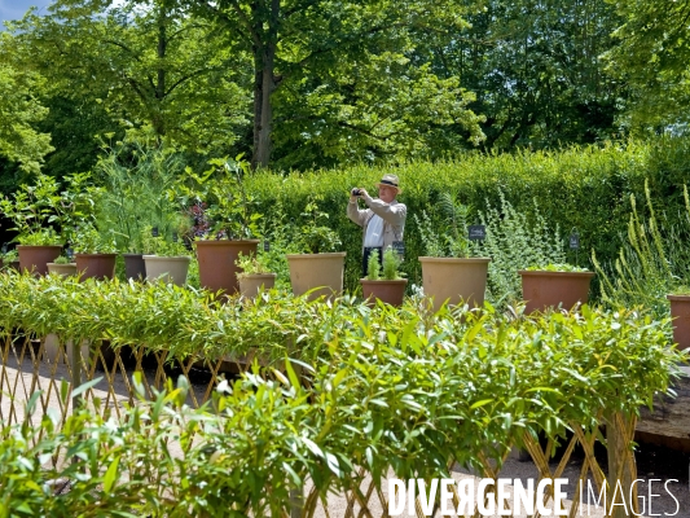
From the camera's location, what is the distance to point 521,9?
21.1 meters

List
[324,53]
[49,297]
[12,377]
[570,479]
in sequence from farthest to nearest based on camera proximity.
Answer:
[324,53] → [12,377] → [570,479] → [49,297]

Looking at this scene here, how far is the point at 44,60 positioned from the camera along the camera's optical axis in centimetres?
1645

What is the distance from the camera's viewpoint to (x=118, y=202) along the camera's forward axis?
868 centimetres

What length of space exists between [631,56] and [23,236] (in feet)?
32.1

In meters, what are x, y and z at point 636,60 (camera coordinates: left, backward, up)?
(-4.55, -14.24, 3.10)

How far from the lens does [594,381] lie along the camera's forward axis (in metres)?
2.25

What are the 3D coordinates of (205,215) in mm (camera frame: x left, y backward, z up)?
(1225, -7954, 380)

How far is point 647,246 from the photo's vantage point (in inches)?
248

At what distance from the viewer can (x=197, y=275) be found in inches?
318

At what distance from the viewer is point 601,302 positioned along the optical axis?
23.7 feet

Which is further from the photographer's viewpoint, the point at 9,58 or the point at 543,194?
the point at 9,58

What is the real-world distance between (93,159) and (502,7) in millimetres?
11347

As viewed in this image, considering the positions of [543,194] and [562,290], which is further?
[543,194]

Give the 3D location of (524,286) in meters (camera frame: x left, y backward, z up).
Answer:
(-0.96, -4.86, -0.15)

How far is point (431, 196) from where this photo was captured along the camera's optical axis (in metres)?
9.35

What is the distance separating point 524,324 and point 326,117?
13.6 metres

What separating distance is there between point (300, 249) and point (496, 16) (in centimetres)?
1797

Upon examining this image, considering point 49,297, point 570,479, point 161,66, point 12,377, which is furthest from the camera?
point 161,66

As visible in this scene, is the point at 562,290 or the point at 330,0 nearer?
the point at 562,290

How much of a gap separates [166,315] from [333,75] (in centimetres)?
1280

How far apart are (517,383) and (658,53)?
1345cm

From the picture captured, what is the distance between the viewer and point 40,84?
761 inches
